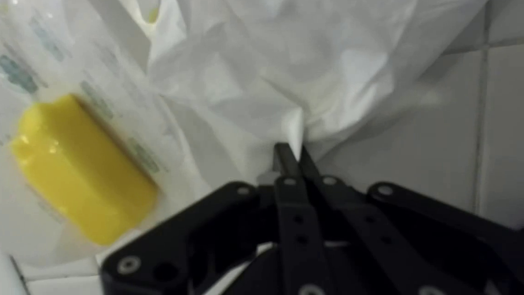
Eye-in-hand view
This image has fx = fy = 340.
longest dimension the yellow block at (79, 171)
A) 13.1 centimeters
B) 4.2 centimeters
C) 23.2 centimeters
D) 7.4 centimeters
D
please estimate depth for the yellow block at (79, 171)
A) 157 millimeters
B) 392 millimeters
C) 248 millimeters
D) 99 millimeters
A
